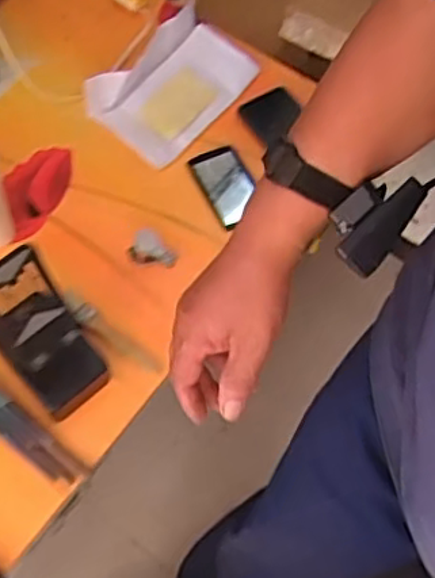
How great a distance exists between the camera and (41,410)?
771mm

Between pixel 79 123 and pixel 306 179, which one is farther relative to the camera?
pixel 79 123

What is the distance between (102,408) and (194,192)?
277mm

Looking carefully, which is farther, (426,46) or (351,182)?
(351,182)

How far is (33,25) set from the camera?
96.1 centimetres

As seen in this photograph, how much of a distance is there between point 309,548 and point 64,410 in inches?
10.89

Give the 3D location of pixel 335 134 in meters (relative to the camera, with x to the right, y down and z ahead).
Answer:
(0.074, -0.098, 0.477)

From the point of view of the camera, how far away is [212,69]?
942 mm

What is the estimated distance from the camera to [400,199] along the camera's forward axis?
0.49 meters

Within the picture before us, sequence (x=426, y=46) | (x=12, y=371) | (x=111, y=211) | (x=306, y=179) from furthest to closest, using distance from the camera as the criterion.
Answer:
(x=111, y=211) → (x=12, y=371) → (x=306, y=179) → (x=426, y=46)

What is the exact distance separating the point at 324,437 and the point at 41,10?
0.66 m

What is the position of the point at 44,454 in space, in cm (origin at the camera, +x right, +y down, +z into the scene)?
(-17.0, 16.1, 75.3)

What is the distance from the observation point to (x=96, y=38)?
0.98 metres

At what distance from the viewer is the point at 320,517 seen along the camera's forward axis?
2.418 feet

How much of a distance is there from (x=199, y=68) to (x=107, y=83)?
121 mm

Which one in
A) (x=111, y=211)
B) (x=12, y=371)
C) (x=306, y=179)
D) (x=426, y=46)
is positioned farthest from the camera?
(x=111, y=211)

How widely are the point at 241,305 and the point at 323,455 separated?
265 millimetres

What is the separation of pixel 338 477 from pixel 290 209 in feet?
1.04

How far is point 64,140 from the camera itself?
0.91 meters

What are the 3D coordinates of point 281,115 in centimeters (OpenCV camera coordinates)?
(8.0, -21.8, 94.4)

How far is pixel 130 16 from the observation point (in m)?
0.99

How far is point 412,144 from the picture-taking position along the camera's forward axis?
1.606ft
